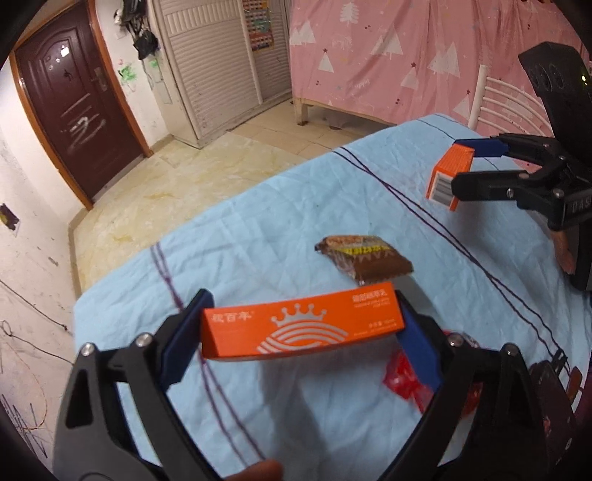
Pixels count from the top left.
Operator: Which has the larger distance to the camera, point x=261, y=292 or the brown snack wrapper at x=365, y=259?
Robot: point x=261, y=292
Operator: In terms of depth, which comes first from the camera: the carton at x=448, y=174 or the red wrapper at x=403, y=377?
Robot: red wrapper
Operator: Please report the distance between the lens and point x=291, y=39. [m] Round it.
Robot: 1.18
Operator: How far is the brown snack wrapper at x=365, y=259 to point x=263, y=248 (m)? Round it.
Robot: 0.08
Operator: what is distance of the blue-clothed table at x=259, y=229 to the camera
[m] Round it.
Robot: 0.18
